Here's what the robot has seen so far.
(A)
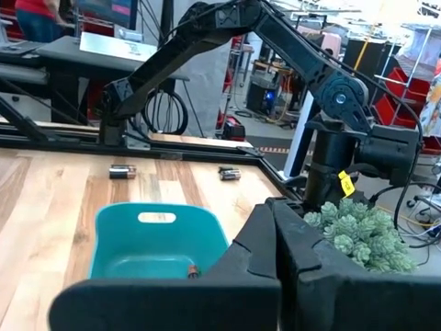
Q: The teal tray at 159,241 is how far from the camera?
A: ~15.9 in.
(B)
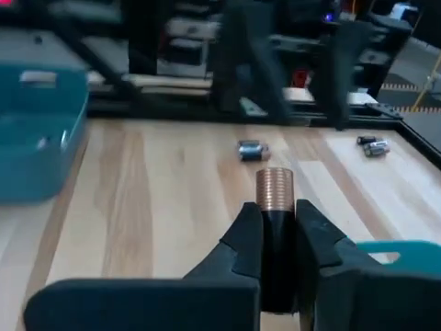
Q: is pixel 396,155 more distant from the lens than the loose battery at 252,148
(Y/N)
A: Y.
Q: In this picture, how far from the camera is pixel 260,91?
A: ~7.0 in.
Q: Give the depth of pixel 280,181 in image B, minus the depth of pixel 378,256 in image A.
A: -8.8 in.
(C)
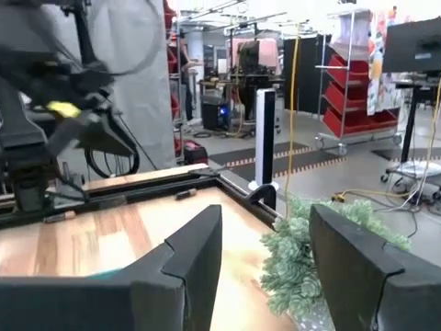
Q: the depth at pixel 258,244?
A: ~18.6 in.
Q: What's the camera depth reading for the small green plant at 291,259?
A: ~10.5 in.
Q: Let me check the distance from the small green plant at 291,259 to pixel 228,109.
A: ~193.7 in.
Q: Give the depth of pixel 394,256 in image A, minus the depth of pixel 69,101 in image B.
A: -4.6 in.
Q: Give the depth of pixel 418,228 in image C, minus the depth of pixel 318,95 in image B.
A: 77.7 in.
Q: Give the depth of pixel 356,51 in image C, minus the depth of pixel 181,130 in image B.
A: 118.9 in.
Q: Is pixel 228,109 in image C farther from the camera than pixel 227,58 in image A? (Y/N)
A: Y.
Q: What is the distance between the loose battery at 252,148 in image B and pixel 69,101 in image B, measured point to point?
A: ~10.9 in.
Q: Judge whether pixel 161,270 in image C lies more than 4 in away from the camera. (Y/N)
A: N.
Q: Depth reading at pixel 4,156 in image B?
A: ~10.9 in.
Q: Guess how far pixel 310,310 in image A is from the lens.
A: ~2.2 in.
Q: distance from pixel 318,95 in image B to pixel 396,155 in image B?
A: ~16.5 in.
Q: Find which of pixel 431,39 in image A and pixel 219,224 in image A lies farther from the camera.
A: Pixel 431,39 in image A.
